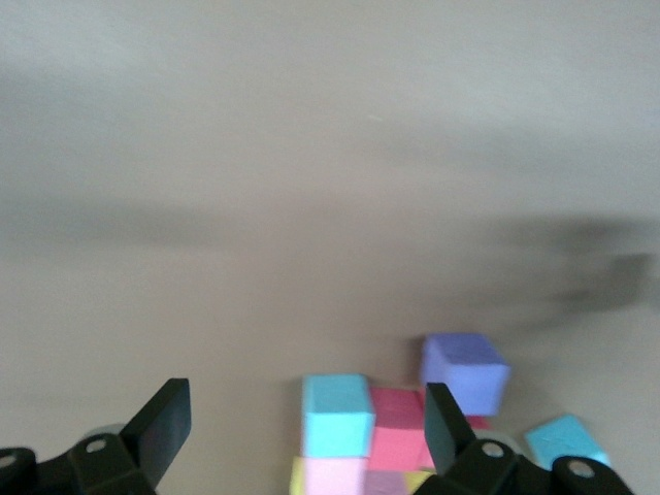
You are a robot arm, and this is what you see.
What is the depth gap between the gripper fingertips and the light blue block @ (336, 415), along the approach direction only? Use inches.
8.5 in.
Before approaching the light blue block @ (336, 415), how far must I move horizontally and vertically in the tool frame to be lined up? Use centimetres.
1.3 cm right; 11.6 cm down.
